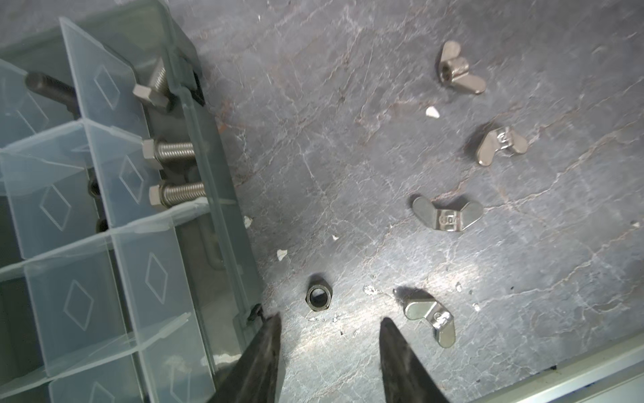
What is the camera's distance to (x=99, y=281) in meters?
0.19

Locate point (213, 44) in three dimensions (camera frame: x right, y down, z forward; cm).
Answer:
(-10.9, -13.5, 21.1)

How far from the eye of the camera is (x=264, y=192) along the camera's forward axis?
0.667ft

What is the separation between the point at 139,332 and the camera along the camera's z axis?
0.14m

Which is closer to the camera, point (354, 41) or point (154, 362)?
point (154, 362)

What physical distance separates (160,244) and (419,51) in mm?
269

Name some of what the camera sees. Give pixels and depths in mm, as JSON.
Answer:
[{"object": "desk", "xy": [348, 157], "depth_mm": 203}]

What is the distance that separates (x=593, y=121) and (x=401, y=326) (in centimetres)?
23.8

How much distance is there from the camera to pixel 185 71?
16.9 centimetres

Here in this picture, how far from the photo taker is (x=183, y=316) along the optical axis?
18.1cm

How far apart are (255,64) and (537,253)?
0.30 metres

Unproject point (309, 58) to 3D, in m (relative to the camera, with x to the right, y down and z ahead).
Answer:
(-0.019, -0.121, 0.208)

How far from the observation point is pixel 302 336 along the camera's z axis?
19.6 centimetres

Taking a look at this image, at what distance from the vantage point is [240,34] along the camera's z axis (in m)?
0.21

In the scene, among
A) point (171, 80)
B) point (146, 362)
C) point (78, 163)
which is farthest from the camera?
point (78, 163)

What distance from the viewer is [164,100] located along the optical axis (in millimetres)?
192

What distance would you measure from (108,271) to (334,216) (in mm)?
203

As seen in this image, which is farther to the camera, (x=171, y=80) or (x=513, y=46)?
(x=513, y=46)
